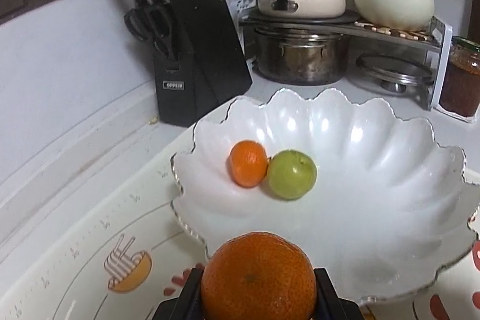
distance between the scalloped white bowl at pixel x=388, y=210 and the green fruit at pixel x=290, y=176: 11 cm.
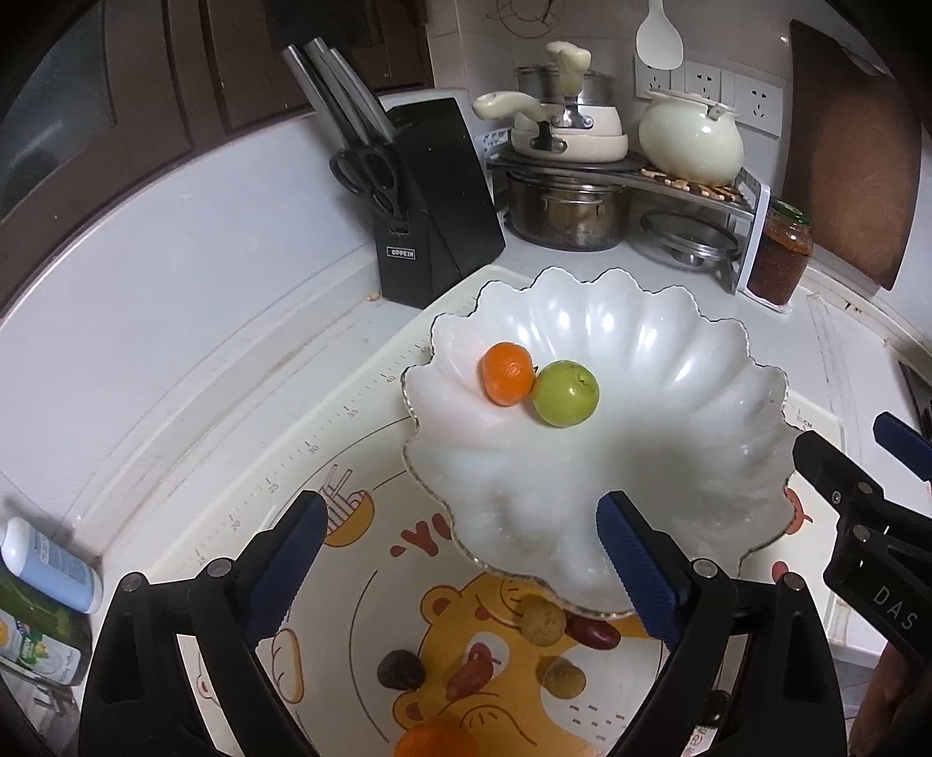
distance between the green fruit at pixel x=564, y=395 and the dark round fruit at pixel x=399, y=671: 20 cm.
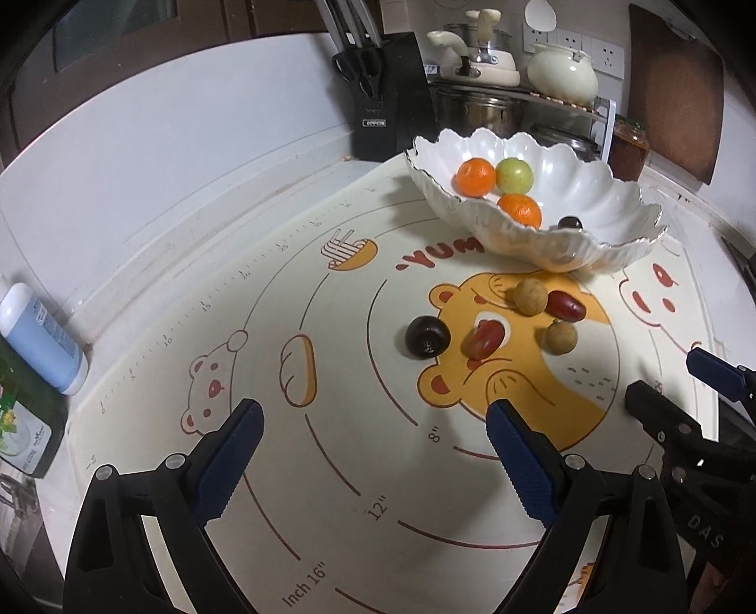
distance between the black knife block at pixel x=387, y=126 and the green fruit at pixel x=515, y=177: 22 cm.
